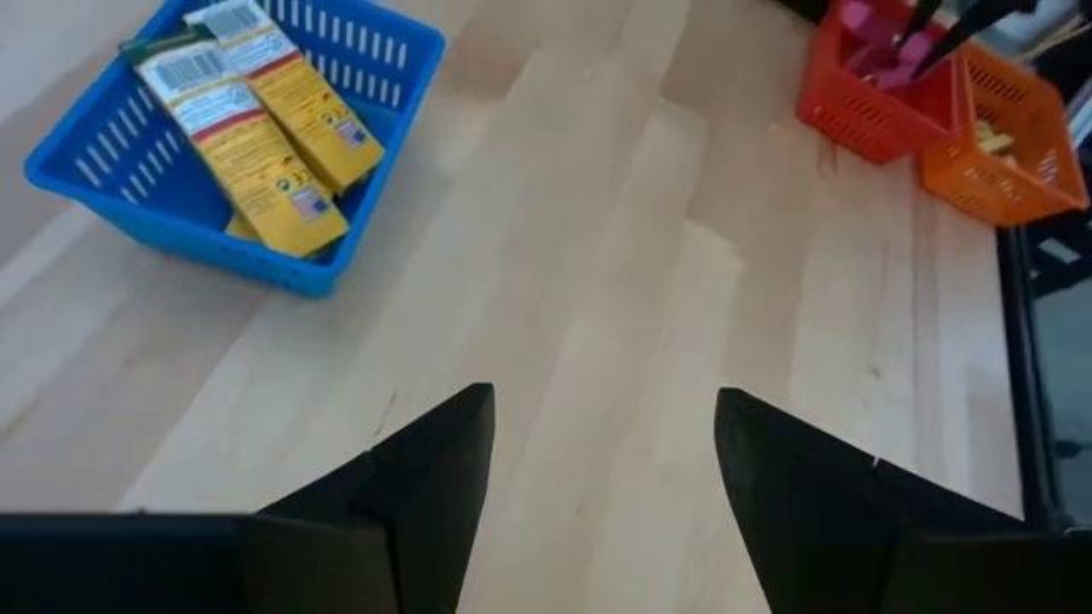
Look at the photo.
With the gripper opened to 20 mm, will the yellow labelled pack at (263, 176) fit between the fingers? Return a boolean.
False
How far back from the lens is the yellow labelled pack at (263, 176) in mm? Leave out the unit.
236
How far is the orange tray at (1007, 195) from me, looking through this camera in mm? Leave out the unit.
446
